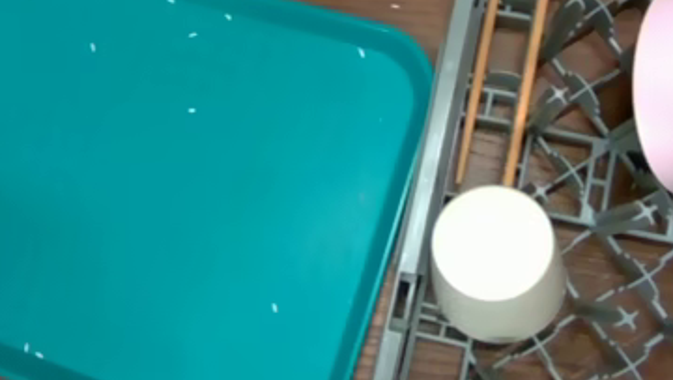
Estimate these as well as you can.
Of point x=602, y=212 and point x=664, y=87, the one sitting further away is point x=602, y=212.
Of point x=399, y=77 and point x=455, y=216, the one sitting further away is point x=399, y=77.
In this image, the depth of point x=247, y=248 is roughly 41.3 cm.
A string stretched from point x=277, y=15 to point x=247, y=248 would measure 16.3 cm.
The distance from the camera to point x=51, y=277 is 42.9 cm.
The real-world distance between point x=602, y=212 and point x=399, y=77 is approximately 15.8 cm.
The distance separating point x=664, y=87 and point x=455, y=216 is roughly 11.8 cm.
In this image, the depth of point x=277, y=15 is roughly 42.8 cm.
